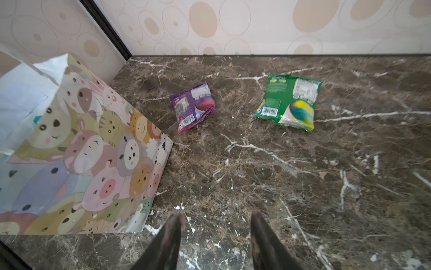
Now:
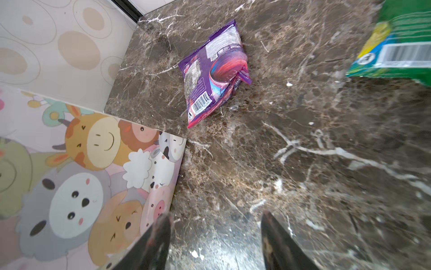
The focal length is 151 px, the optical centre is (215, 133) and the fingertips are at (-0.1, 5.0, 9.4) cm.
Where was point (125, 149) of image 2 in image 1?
[148, 135]
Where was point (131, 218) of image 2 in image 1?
[146, 175]
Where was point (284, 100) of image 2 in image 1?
[230, 124]
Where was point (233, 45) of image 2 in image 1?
[207, 94]
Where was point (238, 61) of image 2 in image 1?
[210, 102]
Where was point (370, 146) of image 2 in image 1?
[261, 143]
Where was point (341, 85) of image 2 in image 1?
[252, 120]
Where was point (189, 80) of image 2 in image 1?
[180, 107]
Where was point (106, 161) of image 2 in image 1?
[141, 138]
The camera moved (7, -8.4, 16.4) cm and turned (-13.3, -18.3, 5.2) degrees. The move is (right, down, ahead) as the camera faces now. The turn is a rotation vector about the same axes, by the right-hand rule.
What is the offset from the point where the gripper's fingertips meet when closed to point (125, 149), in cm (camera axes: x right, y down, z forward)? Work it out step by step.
Same point in image 1: (148, 135)
Lens distortion: small
Corrected for the turn = (148, 135) rotated by (13.3, 18.3, -5.2) degrees = (198, 104)
Disparity in x = 198 - 125 = 73 px
Pixels from centre = 198 - 215 = -17 px
Depth = (focal length * move right - pixels from centre * move ahead) / disparity = (151 * 7 - (-17) * 16.4) / 73 = (1057 - (-278.8)) / 73 = 1335.8 / 73 = 18.3 cm
Right of the camera: about -10.8 cm
Down from the camera: about 1.8 cm
From the fingertips = (right, down, depth) - fingertips = (-10.8, 1.8, 18.3) - (-0.1, 5.0, 9.4) = (-10.7, -3.2, 8.9) cm
Between the fingers? no
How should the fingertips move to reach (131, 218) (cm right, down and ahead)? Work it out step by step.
Same point in image 1: (146, 175)
Lens distortion: small
Corrected for the turn = (146, 175) rotated by (13.3, 18.3, -5.2) degrees = (202, 140)
Disparity in y = 140 - 218 = -78 px
Pixels from centre = 140 - 133 = 7 px
Depth = (focal length * move down - pixels from centre * move ahead) / disparity = (151 * (-8.4) - 7 * 16.4) / (-78) = (-1268.4 - 114.8) / (-78) = -1383.2 / (-78) = 17.7 cm
Right of the camera: about -9.8 cm
Down from the camera: about 9.3 cm
From the fingertips = (right, down, depth) - fingertips = (-9.8, 9.3, 17.7) - (-0.1, 5.0, 9.4) = (-9.7, 4.3, 8.3) cm
Between the fingers? no
